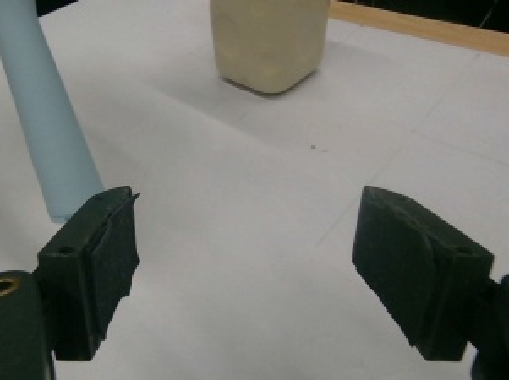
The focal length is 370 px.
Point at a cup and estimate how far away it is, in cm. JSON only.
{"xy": [268, 41], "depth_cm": 28.2}
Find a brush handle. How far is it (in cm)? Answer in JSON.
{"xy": [49, 127], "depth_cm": 16.3}
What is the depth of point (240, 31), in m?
0.29
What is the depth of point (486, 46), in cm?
37.7
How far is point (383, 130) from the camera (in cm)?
27.8
